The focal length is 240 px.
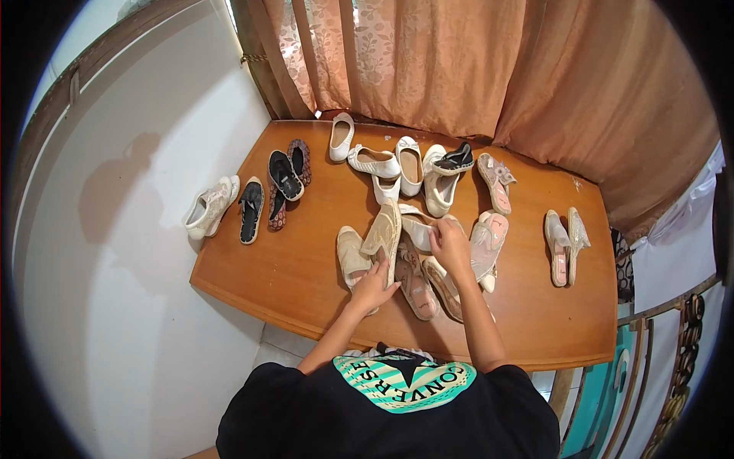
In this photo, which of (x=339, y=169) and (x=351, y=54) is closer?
(x=351, y=54)

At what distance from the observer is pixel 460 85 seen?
1.804 feet

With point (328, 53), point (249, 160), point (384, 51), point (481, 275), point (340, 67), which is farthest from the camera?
point (249, 160)

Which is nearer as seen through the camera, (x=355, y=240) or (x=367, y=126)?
(x=355, y=240)

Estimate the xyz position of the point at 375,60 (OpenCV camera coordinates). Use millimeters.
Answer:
(7, -495, 574)

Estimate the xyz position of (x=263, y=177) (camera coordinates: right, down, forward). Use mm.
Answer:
(-395, -179, 777)

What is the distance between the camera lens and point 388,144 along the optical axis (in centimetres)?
80.1

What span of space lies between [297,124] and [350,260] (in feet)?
2.333

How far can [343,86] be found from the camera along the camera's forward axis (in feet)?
2.554

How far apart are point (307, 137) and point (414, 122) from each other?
425mm

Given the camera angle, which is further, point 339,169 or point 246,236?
point 339,169

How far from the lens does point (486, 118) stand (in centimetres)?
62.4

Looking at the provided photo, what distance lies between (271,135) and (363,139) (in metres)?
0.411

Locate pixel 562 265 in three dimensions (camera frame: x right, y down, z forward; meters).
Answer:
(0.586, 0.119, 0.545)

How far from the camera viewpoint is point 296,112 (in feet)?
2.966

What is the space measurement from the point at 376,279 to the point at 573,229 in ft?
2.103

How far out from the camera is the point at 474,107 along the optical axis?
1.998ft

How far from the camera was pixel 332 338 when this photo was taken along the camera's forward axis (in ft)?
1.288

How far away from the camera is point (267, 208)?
2.351 ft

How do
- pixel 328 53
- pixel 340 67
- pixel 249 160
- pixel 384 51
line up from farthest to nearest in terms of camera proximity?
1. pixel 249 160
2. pixel 340 67
3. pixel 328 53
4. pixel 384 51

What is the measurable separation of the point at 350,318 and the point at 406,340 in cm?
19.9

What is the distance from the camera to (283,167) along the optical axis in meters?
0.684

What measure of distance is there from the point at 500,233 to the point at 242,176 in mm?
882
